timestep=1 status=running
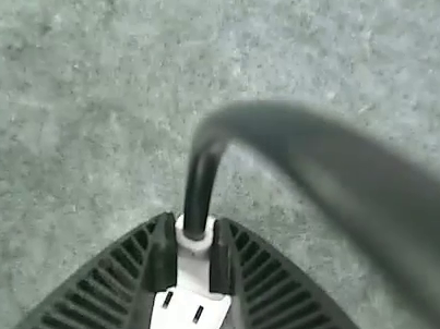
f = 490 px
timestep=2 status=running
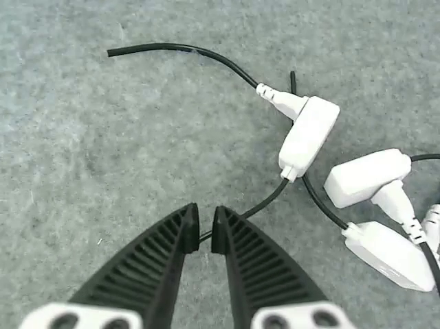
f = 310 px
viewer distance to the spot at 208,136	22.9cm.
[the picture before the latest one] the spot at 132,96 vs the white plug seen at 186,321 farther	The spot at 132,96.
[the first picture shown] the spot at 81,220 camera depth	20.6cm.
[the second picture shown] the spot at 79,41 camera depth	24.2cm.
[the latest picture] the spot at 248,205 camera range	21.9cm.
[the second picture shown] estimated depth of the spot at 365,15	26.3cm.
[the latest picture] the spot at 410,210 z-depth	18.8cm.
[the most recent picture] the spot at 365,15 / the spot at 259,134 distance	14.3cm.
